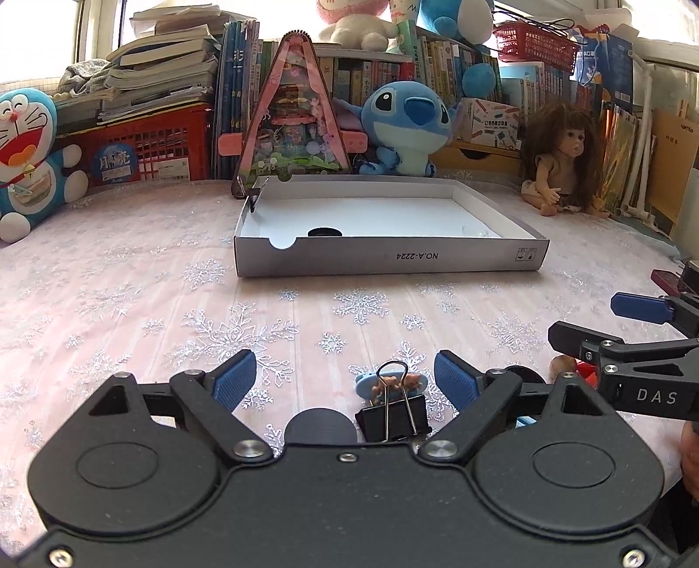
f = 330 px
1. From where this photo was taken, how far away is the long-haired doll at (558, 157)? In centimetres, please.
About 51.7 centimetres.
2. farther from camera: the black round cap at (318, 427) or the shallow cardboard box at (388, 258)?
The shallow cardboard box is the more distant one.
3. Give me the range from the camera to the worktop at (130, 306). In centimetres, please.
Around 21.1 centimetres.
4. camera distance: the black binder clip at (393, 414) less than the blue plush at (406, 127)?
yes
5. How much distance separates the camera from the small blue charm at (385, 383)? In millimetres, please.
I'd say 155 millimetres.
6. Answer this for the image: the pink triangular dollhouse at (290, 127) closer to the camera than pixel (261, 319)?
no
